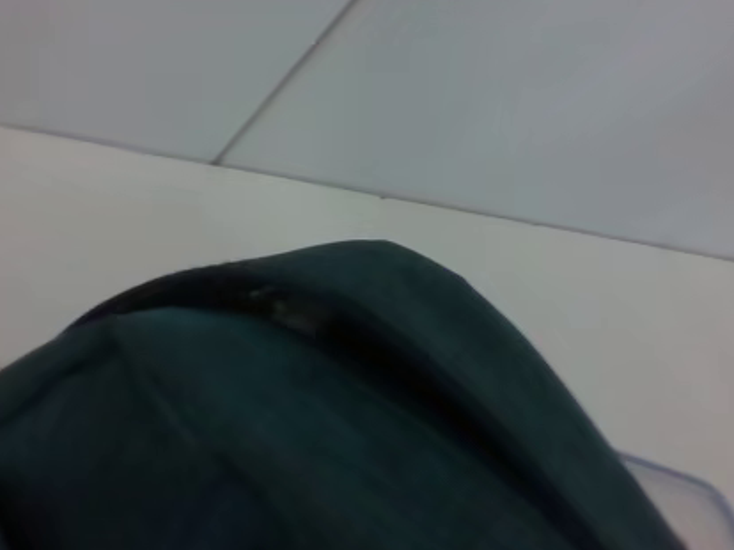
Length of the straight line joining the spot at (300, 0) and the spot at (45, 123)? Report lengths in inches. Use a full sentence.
The spot at (45, 123) lies at a distance from the spot at (300, 0) of about 4.6 inches.
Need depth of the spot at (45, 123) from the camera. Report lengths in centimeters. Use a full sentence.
From the viewpoint of this photo, the spot at (45, 123) is 44.3 centimeters away.
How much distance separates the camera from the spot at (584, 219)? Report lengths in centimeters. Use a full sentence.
The camera sees the spot at (584, 219) at a depth of 68.9 centimeters.
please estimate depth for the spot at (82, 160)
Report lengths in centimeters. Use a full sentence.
From the lens, the spot at (82, 160) is about 45.6 centimeters away.
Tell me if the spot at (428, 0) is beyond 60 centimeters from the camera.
no
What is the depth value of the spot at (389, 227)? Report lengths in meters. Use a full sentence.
Seen from the camera, the spot at (389, 227) lies at a depth of 0.576 meters.
